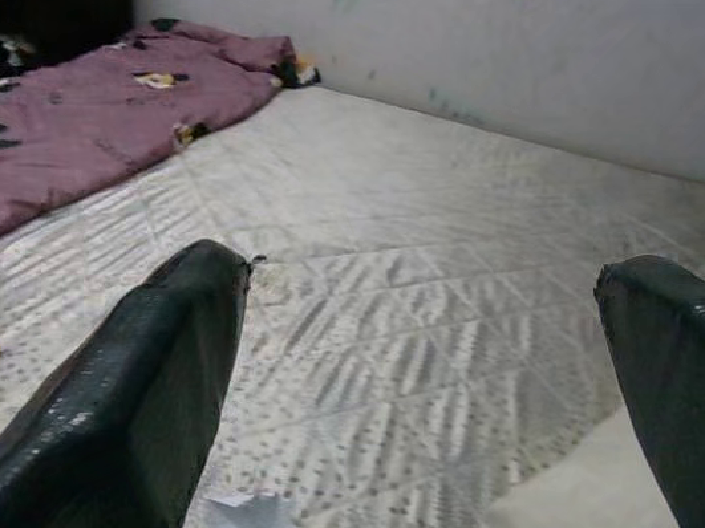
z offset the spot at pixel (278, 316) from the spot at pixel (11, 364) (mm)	110
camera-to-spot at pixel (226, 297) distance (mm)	89
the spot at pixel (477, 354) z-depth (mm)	679
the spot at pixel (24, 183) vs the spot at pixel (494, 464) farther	spot at pixel (24, 183)
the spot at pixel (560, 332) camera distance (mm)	738
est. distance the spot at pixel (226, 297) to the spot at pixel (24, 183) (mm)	890
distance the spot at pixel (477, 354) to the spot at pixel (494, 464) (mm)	162
